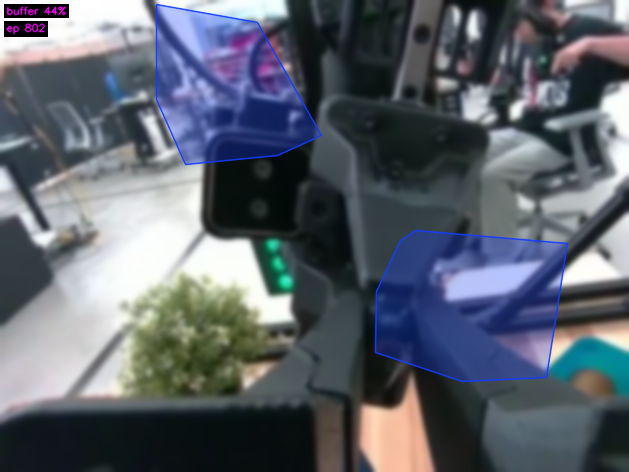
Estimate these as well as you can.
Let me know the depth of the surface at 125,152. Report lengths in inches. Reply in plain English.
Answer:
Its depth is about 231.3 inches.
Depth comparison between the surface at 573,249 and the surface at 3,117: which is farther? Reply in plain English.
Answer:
The surface at 3,117 lies farther out.
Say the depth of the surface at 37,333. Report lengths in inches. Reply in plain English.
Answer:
It's roughly 109.2 inches from the lens.
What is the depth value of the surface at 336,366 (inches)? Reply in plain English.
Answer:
The depth is 2.6 inches.
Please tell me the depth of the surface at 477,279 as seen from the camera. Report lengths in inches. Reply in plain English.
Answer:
Around 29.3 inches.
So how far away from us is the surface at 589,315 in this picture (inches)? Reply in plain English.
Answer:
Close to 22.8 inches.
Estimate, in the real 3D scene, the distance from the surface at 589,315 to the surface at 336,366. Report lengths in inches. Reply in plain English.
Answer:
That's roughly 25.7 inches.
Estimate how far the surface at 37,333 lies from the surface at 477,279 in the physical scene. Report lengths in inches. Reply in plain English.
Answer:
They're about 114.1 inches apart.
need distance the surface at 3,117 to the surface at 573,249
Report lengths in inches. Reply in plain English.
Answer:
roughly 176.0 inches
